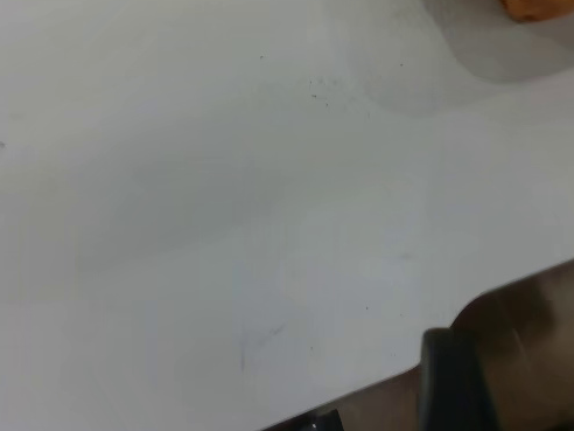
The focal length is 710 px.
[request] Looking at this photo, what's the depth of pixel (144, 146), in millimeters?
[reply] 414 mm
[request] Check: pixel (218, 366) nearer than 200 mm to camera? Reply YES or NO.
[reply] NO
[request] i need the depth for pixel (152, 155)
Give it in millimeters.
[reply] 412 mm
[request] Distance from pixel (155, 346) to pixel (179, 400), in millimeters?
[reply] 30 mm
